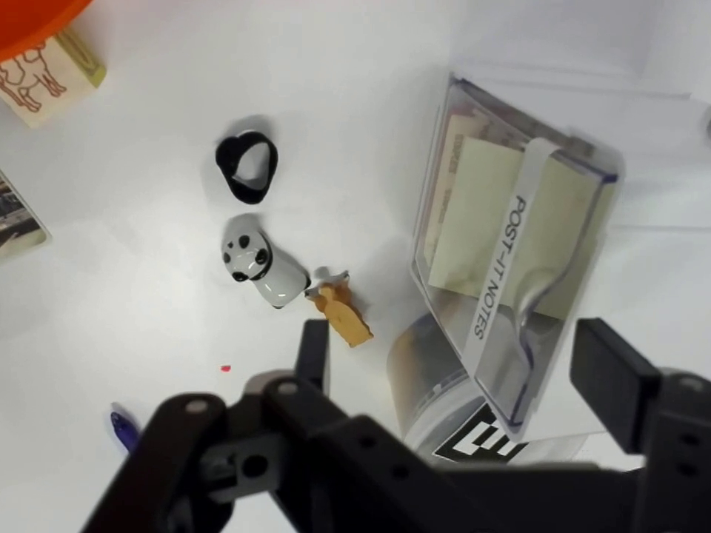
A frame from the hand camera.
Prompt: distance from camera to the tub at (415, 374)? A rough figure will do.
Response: 0.32 metres

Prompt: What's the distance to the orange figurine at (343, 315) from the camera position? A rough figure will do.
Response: 0.31 metres

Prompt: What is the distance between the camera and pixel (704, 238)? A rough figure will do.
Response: 0.17 metres

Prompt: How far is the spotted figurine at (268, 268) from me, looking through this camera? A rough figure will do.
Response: 0.29 metres

